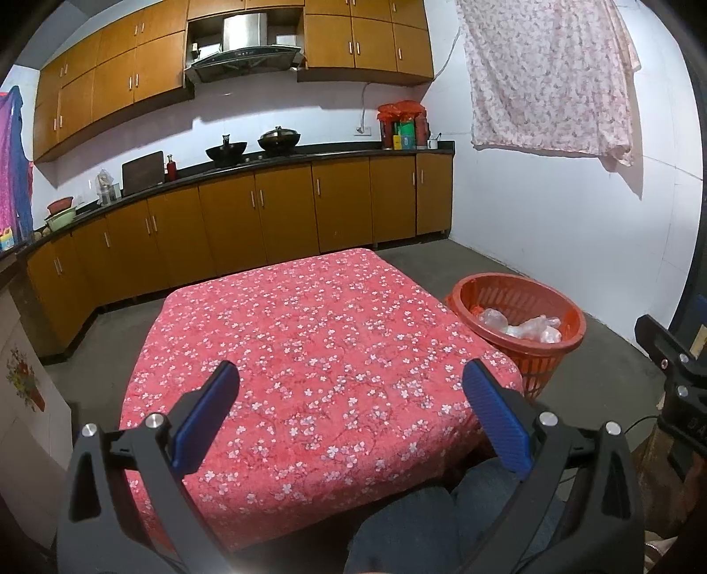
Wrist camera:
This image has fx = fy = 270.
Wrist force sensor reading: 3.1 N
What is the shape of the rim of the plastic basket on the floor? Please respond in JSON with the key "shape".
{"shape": "round"}

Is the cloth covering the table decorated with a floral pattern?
Yes, it is.

camera to the surface at [501, 337] distance pls
In inches, please. Number only.
13.7

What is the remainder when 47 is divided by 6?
The remainder when 47 is divided by 6 is 5.

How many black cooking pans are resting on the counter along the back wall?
There are two black cooking pans on the counter.

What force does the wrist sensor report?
3.1 N

Now determine: the counter seen at [265, 164] or the table seen at [308, 335], which is farther from the camera?
counter

